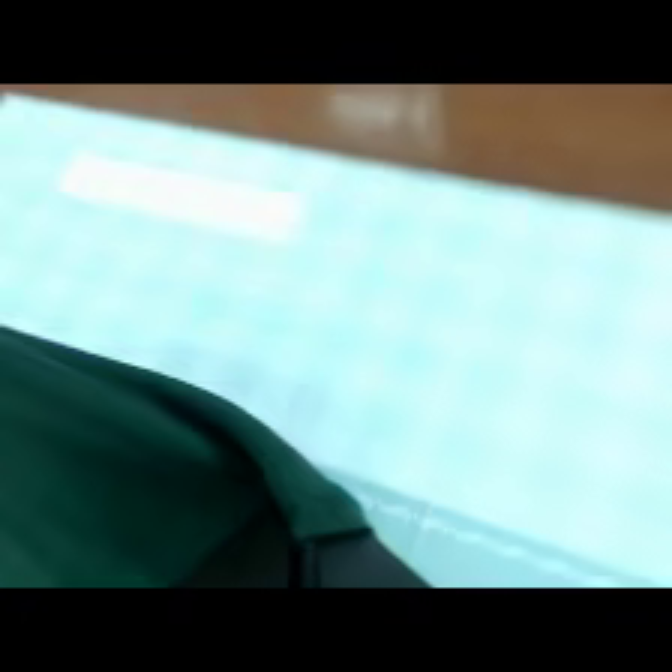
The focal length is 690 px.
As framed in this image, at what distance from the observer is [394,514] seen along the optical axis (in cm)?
60.0

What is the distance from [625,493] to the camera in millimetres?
566

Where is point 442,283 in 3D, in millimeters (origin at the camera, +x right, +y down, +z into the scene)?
(151, -90, 690)

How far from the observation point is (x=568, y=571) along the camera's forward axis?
54.9cm

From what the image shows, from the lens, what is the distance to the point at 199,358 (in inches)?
27.77

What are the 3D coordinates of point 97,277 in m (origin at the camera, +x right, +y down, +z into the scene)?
(-0.219, -0.108, 0.776)

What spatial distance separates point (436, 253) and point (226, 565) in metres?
0.611

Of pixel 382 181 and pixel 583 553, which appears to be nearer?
pixel 583 553

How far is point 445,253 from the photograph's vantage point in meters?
0.706

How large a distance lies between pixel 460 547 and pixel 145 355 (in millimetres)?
366

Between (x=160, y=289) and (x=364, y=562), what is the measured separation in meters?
0.643

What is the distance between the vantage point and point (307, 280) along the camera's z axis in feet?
2.361

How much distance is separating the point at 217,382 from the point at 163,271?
0.513 ft

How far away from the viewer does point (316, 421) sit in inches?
25.62

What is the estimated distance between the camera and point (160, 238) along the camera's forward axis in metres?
0.780

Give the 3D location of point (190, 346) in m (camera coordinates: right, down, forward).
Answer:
(-0.105, -0.028, 0.713)

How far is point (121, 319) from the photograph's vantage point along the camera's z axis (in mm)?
745

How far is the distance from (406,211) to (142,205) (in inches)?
12.04

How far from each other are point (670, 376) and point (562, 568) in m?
0.198
